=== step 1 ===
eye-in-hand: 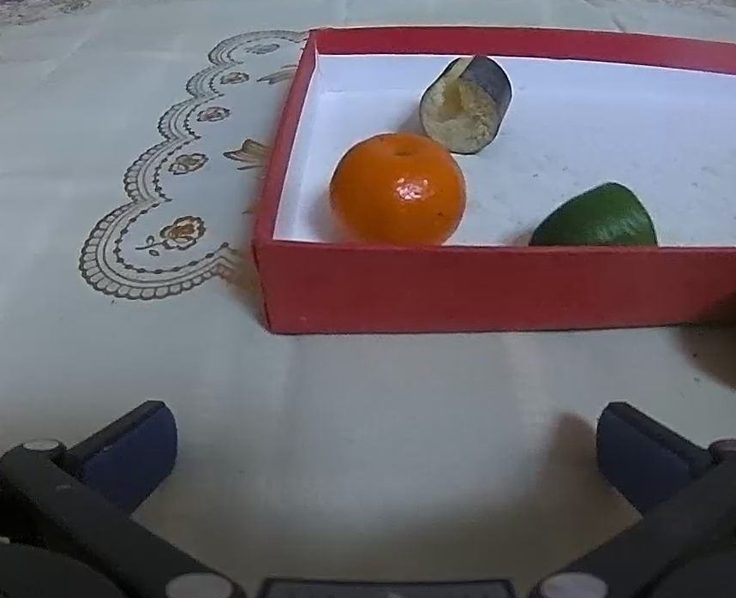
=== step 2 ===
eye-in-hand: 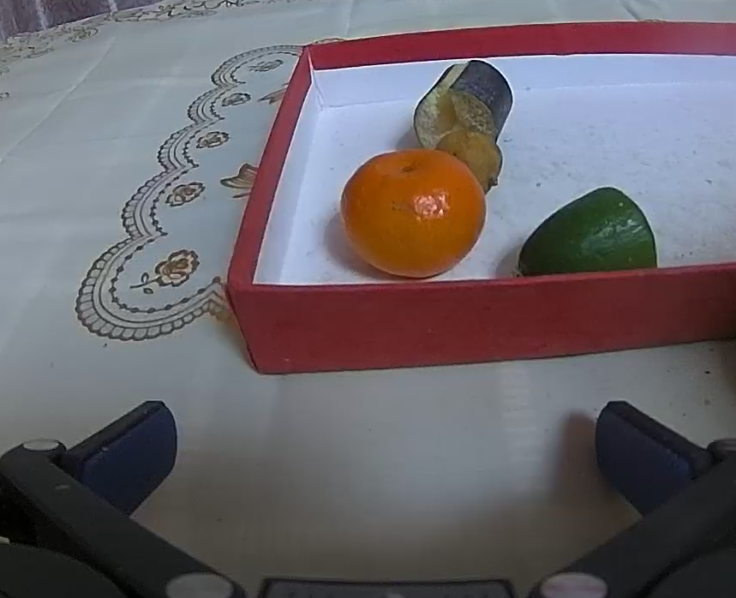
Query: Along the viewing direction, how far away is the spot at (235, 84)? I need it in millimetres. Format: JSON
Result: {"result_mm": 364}
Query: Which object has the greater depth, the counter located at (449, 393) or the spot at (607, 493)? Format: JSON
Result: {"result": "counter located at (449, 393)"}
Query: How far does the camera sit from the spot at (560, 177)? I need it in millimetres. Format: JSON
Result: {"result_mm": 238}
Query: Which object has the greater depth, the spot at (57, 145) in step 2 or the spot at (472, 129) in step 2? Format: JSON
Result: {"result": "spot at (57, 145) in step 2"}
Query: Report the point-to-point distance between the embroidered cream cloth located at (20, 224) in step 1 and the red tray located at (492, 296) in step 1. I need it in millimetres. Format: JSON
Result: {"result_mm": 192}
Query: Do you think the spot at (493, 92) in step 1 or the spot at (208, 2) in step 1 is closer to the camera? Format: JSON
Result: {"result": "spot at (493, 92) in step 1"}
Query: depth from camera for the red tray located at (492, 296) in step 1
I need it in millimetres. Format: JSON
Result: {"result_mm": 173}
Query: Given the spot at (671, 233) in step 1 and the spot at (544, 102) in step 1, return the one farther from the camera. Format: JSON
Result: {"result": "spot at (544, 102) in step 1"}
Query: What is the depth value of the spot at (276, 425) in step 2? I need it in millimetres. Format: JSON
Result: {"result_mm": 168}
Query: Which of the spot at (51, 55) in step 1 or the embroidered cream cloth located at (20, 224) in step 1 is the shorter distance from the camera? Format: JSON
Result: {"result": "embroidered cream cloth located at (20, 224) in step 1"}
